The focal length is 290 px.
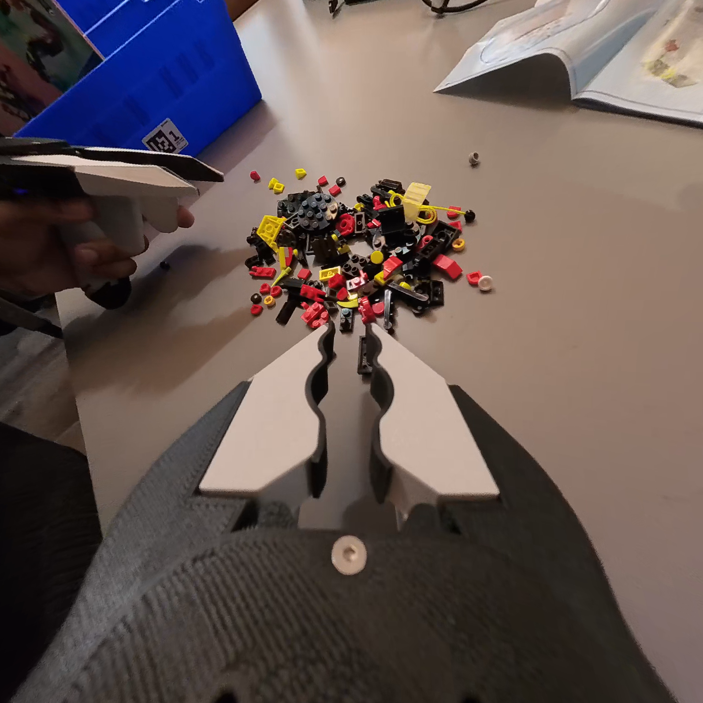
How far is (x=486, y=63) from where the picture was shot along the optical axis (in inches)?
9.25

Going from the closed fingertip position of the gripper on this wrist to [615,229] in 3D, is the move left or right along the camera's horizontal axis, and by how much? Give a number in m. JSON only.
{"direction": "right", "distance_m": 0.144}

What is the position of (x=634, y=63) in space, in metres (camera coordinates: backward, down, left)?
(-0.195, -0.190, -0.187)

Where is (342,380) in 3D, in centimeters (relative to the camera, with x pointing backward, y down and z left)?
(-17.7, 1.7, 0.5)

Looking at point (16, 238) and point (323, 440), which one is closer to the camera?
point (323, 440)

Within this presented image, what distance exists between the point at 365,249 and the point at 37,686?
218 mm

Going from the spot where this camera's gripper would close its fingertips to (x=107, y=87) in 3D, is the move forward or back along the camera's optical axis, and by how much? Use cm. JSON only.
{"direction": "forward", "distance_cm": 12.8}

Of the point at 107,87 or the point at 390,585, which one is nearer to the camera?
the point at 390,585

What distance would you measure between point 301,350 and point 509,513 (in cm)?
7.9

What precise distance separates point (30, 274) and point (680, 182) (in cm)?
44.3

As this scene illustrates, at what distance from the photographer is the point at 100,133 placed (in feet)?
0.977

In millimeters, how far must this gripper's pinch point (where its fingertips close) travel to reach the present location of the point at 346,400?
47

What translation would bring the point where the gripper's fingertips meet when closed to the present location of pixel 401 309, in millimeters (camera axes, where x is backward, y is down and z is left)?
(-31, -12, -31)

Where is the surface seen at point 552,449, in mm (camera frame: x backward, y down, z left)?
(-130, 43, -89)

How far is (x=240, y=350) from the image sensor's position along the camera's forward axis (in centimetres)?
21.3

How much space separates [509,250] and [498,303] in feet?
0.123

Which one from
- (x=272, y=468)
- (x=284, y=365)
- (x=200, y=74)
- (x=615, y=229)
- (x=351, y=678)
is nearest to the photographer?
(x=351, y=678)

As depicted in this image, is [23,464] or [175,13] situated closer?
[23,464]

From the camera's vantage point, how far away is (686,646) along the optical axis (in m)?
0.097

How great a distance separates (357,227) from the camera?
0.715 ft

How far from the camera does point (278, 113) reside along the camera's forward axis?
34.3 centimetres

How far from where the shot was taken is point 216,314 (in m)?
0.237

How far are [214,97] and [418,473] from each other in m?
0.455

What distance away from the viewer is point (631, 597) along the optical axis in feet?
0.344

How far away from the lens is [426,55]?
29.2 cm

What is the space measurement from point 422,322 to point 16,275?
0.314 meters

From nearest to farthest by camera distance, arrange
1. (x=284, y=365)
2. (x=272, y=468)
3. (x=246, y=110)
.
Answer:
(x=272, y=468) → (x=284, y=365) → (x=246, y=110)
